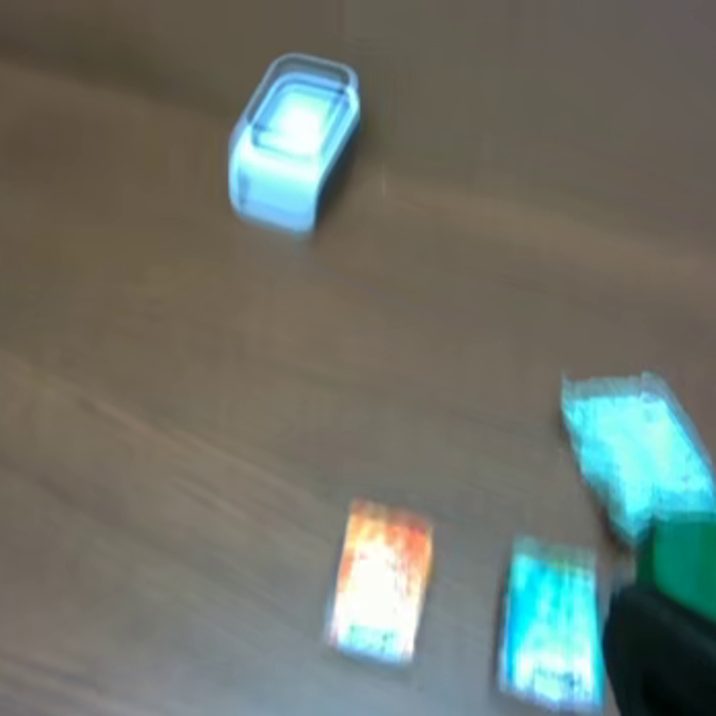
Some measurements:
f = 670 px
> Grasp planning: width of the orange packet near (x=379, y=595)? I need it in inches. Roughly is fine. Digits only.
2
> How far is the teal packet near (x=645, y=461) located from the orange packet near (x=379, y=595)? I need it in inches. Roughly is fine. Digits only.
8
